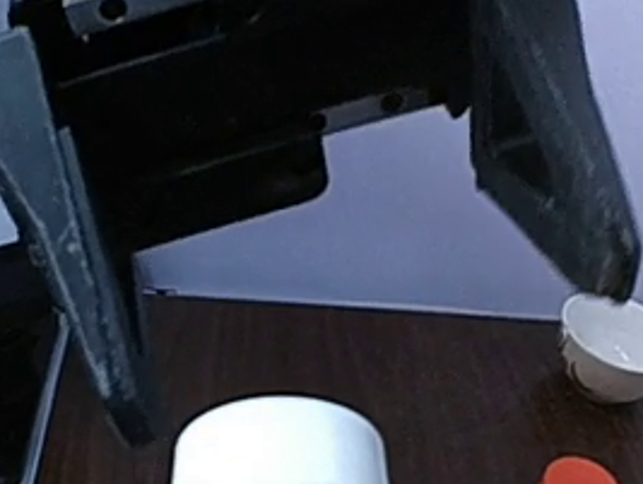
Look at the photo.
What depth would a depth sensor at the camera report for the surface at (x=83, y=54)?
0.166 m.
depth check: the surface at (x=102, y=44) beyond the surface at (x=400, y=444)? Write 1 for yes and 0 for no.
0
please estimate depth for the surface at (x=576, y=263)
0.140 m.
